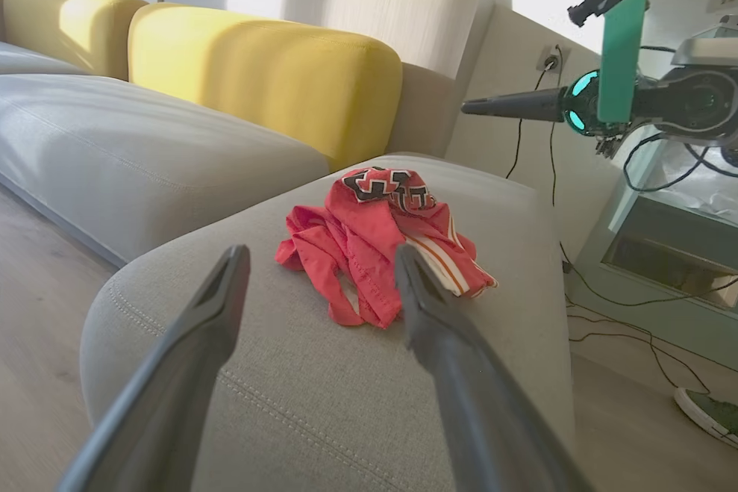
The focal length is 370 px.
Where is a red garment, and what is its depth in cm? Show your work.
Position in the image: (381, 213)
Endpoints: (322, 293), (450, 211)
Apparent span = sqrt((450 - 322)^2 + (293 - 211)^2) = 152 px
Real span ≈ 17.9 cm
Distance = focal length * real span / apparent span = 370 * 17.9 / 152 = 43.6 cm
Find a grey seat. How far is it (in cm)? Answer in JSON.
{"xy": [324, 416], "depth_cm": 31.5}
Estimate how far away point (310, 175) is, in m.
1.035
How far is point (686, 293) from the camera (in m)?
1.094
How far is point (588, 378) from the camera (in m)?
0.942
